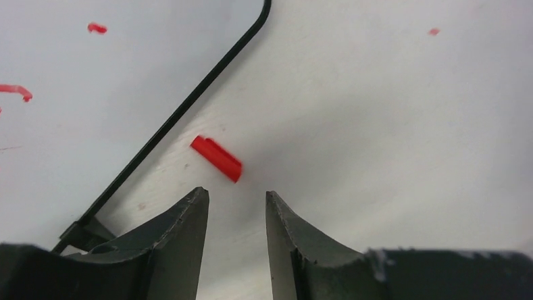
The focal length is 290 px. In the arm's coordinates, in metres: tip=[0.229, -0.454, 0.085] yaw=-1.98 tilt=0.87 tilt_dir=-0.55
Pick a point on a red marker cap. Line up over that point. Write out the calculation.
Red marker cap: at (221, 159)
Spot straight below the gripper: (224, 183)
Error right in the image: about -0.003 m
Error up in the image: about 0.019 m
Image right, in the arm's axes = (cos(yaw), sin(yaw)) = (cos(-1.98), sin(-1.98)) = (-0.398, -0.917)
Image up, in the arm's axes = (-sin(yaw), cos(yaw)) = (0.917, -0.398)
Move = error right * image right + error up * image up = -0.003 * (-0.398, -0.917) + 0.019 * (0.917, -0.398) = (0.019, -0.005) m
New position = tip + move = (0.229, -0.454) + (0.019, -0.005) = (0.248, -0.459) m
Distance to move = sqrt(0.019^2 + (-0.005)^2) = 0.01965 m
Lined up before the move (within 0.02 m)? 0.01965 < 0.02, so yes
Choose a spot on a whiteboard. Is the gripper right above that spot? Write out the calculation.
Whiteboard: at (48, 147)
Spot straight below the gripper: (224, 183)
Error right in the image: about -0.097 m
Error up in the image: about 0.025 m
Image right, in the arm's axes = (cos(yaw), sin(yaw)) = (cos(-1.98), sin(-1.98)) = (-0.398, -0.917)
Image up, in the arm's axes = (-sin(yaw), cos(yaw)) = (0.917, -0.398)
Move = error right * image right + error up * image up = -0.097 * (-0.398, -0.917) + 0.025 * (0.917, -0.398) = (0.062, 0.079) m
New position = tip + move = (0.229, -0.454) + (0.062, 0.079) = (0.291, -0.375) m
Distance to move = sqrt(0.062^2 + 0.079^2) = 0.100 m
Lined up (within 0.02 m)? 0.100 >= 0.02, so no
